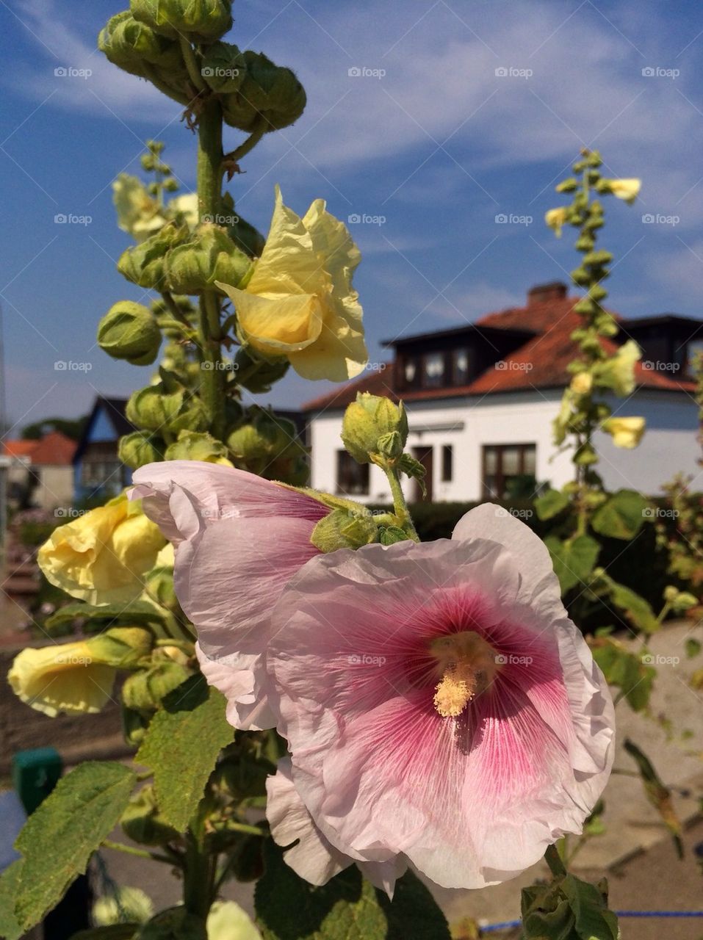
[request] What's the depth of the pink and white hollyhock flower at (436,705) in this frame?
A) 541 mm
B) 375 mm
[reply] B
[request] Not the pixel distance, the real one: how far is the green leaf at (67,834) from the hollyhock flower stem at (211,298)?
A) 201 mm
B) 299 mm
[reply] A
[request] Now find how far the yellow hollyhock flower at (305,295) is from pixel (466,784).
A) 171 mm
B) 614 mm
C) 324 mm
[reply] A
[request] Compute the depth of the yellow hollyhock flower at (305,295) in camera coordinates.
A) 290 mm
B) 431 mm
[reply] B
[request] The hollyhock flower stem at (211,298) closer than pixel (427,654)?
A) Yes
B) No
[reply] B
[request] Identify whichever of the green leaf at (67,834) and pixel (466,784) lies farther from the camera.
A) the green leaf at (67,834)
B) pixel (466,784)
[reply] A
[request] How far are pixel (427,654) and the pink and white hollyhock flower at (436,705) from each other?
[reply] 16 mm.
